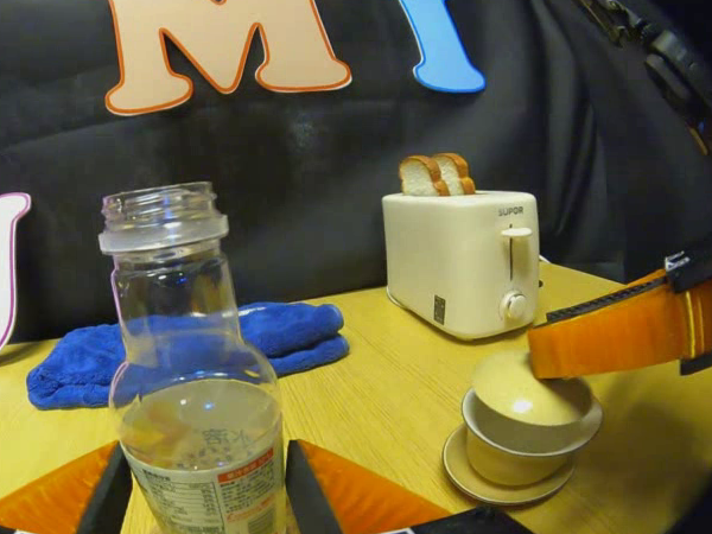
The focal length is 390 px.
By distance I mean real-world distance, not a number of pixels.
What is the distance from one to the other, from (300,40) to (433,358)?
0.481 m

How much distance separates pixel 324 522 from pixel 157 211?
11.3 cm

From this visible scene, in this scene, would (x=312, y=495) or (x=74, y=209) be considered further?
(x=74, y=209)

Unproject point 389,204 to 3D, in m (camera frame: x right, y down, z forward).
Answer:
(0.048, -0.091, 0.499)

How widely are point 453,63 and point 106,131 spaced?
56.2 centimetres

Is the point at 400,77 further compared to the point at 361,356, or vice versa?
the point at 400,77

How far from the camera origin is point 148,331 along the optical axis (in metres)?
0.094

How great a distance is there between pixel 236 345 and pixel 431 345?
0.307 meters

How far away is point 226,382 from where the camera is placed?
103 mm

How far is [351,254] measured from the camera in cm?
58.5

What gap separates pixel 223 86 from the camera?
419 millimetres

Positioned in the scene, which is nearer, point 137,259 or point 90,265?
point 137,259

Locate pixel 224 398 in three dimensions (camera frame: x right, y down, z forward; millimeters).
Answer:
(-36, 44, 101)

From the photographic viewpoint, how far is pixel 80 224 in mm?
403

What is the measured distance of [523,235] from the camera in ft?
1.149

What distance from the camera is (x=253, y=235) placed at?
505 millimetres

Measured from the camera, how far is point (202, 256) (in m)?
0.098

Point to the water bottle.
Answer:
(197, 409)
